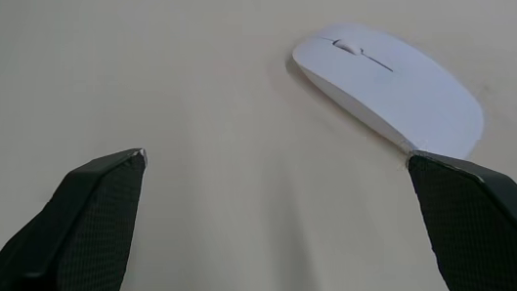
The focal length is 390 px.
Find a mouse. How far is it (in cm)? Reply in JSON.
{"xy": [378, 77], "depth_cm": 22.2}
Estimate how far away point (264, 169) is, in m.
0.196
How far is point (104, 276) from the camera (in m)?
0.070
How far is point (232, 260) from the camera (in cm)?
16.6
